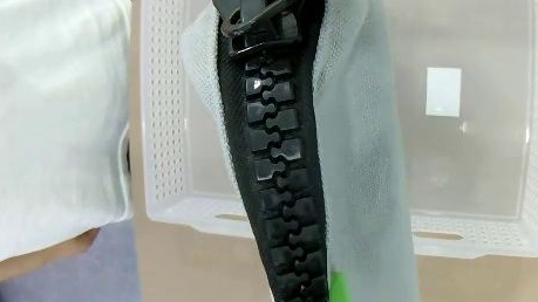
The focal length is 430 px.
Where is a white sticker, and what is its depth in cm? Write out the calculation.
Pixel: (442, 81)
Opposite edges: (442, 115), (444, 68)
Apparent span = √((444 − 442)² + (115 − 68)²) = 47 px
Real span ≈ 4.9 cm
Depth = focal length × real span / apparent span = 430 × 4.9 / 47 = 44.8 cm
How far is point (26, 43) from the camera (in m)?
0.444
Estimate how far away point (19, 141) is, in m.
0.449
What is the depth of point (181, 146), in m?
0.507
